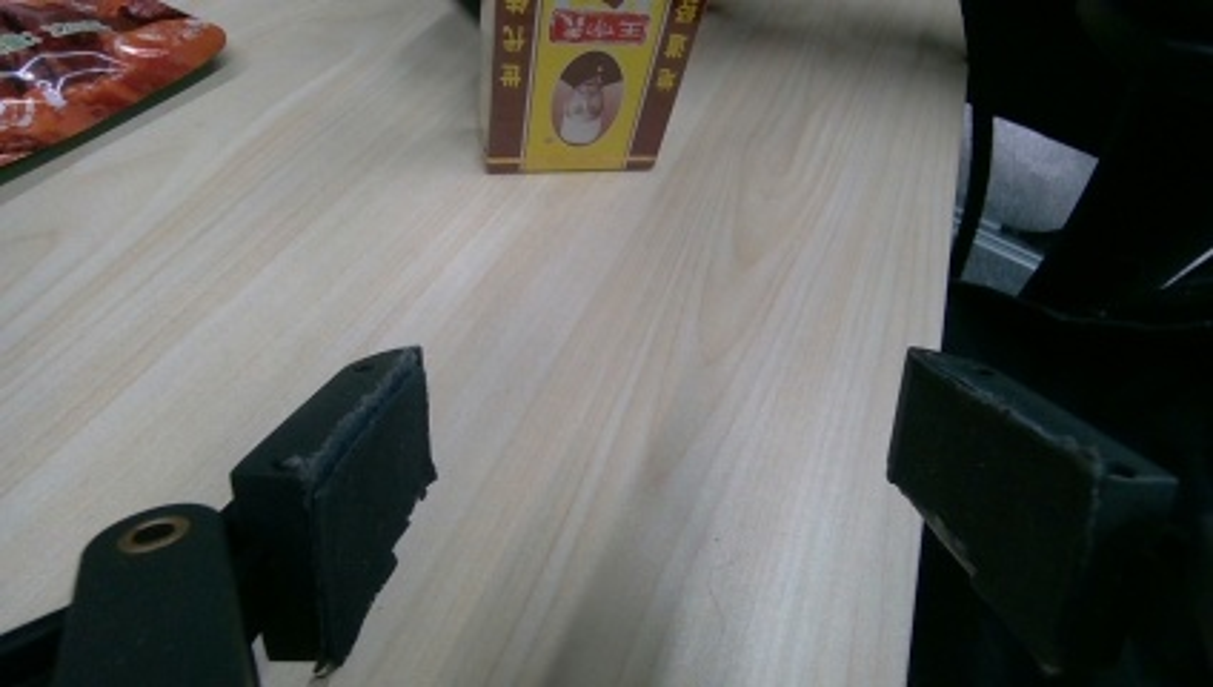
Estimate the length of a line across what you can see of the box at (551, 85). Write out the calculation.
Real size ≈ 6.1 cm
Edge pixels: (482, 85), (679, 85)
Size in the image = 679 - 482 = 197 px
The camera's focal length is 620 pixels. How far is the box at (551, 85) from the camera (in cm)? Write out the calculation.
Distance from the camera = focal length * real size / size in the image = 620 * 6.1 / 197 = 19.2 cm
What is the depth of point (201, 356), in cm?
15.0
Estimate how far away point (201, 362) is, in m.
0.15
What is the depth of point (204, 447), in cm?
13.8
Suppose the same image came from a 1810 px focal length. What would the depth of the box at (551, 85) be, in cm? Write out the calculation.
Distance from the camera = focal length * real size / size in the image = 1810 * 6.1 / 197 = 56.0 cm
